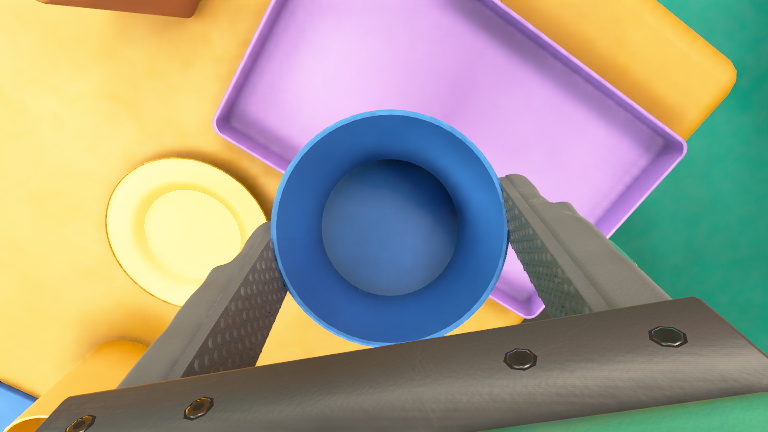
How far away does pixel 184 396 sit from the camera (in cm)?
7.4

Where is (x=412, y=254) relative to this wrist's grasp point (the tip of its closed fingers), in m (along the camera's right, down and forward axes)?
(0.012, 0.018, 0.063)

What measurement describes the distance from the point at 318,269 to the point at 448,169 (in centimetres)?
7.9

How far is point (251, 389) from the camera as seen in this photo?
7.2 cm

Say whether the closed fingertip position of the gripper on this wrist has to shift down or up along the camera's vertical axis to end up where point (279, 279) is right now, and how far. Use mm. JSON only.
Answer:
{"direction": "down", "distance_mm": 20}

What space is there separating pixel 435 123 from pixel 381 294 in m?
0.11

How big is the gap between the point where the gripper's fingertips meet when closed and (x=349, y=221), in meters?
0.07

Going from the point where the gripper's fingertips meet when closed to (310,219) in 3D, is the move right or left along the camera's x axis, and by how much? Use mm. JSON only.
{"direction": "left", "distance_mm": 40}

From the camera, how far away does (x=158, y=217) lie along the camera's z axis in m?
0.38

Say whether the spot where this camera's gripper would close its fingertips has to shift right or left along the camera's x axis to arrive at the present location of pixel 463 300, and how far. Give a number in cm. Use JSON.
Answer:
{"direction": "right", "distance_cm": 2.9}

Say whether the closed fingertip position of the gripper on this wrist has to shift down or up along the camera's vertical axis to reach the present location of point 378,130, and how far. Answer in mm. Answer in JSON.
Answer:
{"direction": "up", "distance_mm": 40}

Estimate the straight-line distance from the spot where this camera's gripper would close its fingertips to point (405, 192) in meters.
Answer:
0.07

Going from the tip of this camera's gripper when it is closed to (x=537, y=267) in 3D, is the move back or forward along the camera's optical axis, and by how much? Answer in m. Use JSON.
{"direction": "back", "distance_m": 0.055}

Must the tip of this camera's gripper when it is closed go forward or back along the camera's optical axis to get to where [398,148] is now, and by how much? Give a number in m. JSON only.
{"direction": "forward", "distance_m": 0.038}

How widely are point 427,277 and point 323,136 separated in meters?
0.11

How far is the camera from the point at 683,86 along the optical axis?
33.3 centimetres

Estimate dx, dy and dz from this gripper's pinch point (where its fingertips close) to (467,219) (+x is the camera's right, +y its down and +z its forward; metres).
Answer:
(0.039, -0.002, 0.040)

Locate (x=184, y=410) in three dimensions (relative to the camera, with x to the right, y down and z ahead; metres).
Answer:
(-0.032, 0.031, 0.071)

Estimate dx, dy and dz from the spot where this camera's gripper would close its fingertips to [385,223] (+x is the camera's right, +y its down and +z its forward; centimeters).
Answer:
(-0.3, 0.0, 6.4)

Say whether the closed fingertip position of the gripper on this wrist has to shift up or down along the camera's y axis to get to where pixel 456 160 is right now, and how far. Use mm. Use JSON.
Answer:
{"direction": "up", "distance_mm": 28}
